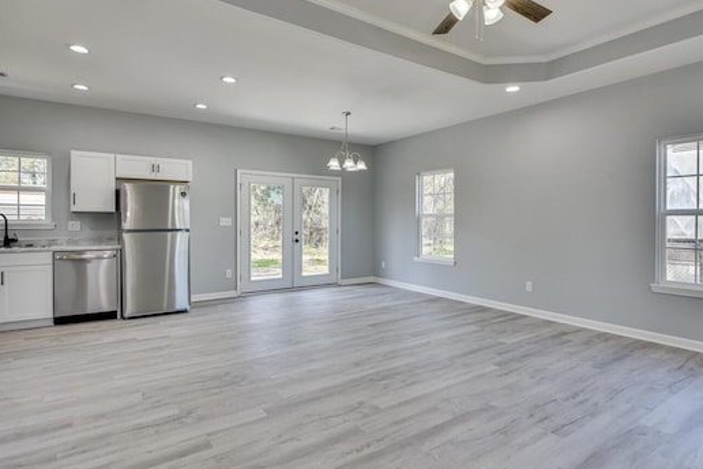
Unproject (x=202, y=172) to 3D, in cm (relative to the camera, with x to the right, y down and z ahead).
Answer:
(-225, -95, 635)

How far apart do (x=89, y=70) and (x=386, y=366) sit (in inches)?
162

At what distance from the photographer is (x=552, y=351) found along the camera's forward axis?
143 inches

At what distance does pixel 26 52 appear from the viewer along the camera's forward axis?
391 centimetres

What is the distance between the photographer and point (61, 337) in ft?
14.7

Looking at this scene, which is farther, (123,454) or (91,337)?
(91,337)

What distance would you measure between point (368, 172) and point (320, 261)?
200 centimetres

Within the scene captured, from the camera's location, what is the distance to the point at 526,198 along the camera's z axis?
5096 mm

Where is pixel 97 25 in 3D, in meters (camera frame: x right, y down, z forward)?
(-1.96, -1.63, 3.30)

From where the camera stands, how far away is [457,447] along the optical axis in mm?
2152

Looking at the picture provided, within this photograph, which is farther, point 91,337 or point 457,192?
point 457,192

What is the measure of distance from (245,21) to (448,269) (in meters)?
4.53

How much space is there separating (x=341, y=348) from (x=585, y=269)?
2.96 m

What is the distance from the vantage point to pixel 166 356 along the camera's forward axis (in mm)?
3773

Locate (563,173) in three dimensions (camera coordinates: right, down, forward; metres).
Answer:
(2.59, -0.74, 4.66)

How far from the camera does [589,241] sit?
14.5 ft

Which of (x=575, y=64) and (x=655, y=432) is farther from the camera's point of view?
(x=575, y=64)

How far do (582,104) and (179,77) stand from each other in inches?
176

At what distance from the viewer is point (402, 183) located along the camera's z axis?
7250 millimetres

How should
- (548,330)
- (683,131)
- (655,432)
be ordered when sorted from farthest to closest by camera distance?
(548,330) → (683,131) → (655,432)

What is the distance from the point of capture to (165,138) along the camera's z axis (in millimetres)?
6080

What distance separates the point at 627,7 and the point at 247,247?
576 cm

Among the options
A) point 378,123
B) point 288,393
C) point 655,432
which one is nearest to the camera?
point 655,432
